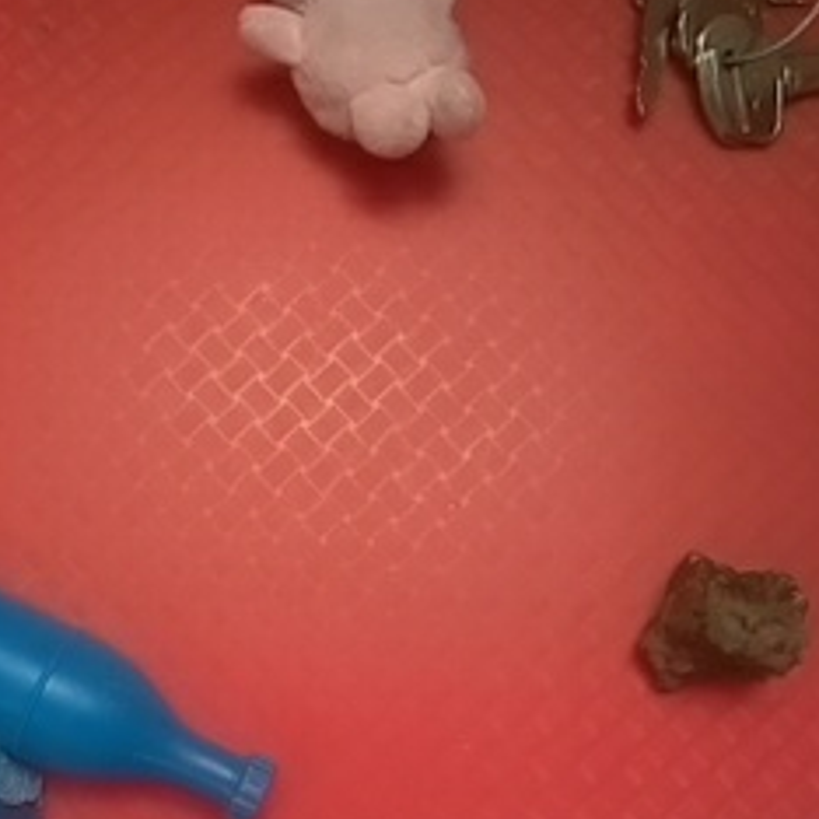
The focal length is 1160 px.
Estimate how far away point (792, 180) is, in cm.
30.2
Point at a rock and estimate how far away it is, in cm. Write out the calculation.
Pixel: (722, 617)
Endpoints: (645, 623), (806, 623)
Size in the image = 806 − 645 = 161 px
Physical size ≈ 3.7 cm
Depth = focal length × physical size / size in the image = 1160 × 3.7 / 161 = 26.7 cm
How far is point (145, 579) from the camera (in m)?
0.293
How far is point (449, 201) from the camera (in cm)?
30.2
